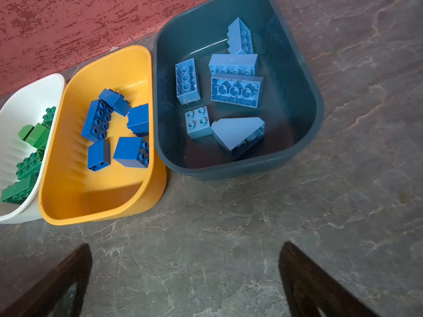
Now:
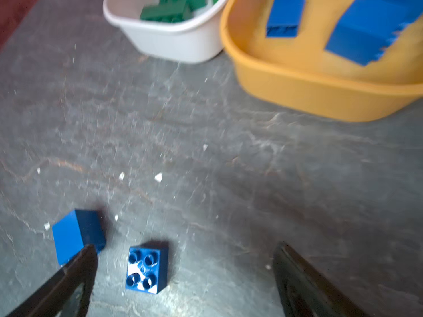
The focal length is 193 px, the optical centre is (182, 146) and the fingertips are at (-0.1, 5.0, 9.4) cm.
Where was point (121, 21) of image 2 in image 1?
out of view
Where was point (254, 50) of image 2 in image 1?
[88, 187]
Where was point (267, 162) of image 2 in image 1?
[117, 265]
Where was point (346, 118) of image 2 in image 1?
[147, 208]
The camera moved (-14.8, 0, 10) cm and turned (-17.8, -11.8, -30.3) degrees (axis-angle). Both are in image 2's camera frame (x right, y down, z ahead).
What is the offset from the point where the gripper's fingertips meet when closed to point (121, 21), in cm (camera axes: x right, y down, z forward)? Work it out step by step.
In image 1: out of view, so can't triangulate
Depth by eye ≈ 21.0 cm
Right of the camera ≈ -6.7 cm
Down from the camera ≈ -12.8 cm
Offset = (right, down, depth) - fingertips = (-6.7, -12.8, 21.0) - (-0.1, 5.0, 9.4) = (-6.6, -17.8, 11.6) cm
Would the fingertips close on that exact spot? no
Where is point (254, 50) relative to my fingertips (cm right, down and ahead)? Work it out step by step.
In image 1: (88, 187)
Lens distortion: small
With the camera's turn undone = (88, 187) rotated by (17.8, 11.8, 30.3) degrees = (139, 88)
Disparity in x = 139 - 254 = -115 px
Pixels from centre = 139 - 182 = -43 px
Depth = (focal length × move right - pixels from centre × move ahead) / disparity = (193 × (-14.8) - (-43) × 10) / (-115) = (-2856.4 - (-430)) / (-115) = -2426.4 / (-115) = 21.1 cm
Right of the camera ≈ 7.9 cm
Down from the camera ≈ -9.8 cm
Offset = (right, down, depth) - fingertips = (7.9, -9.8, 21.1) - (-0.1, 5.0, 9.4) = (8.0, -14.8, 11.7) cm
Would the fingertips close on that exact spot? no
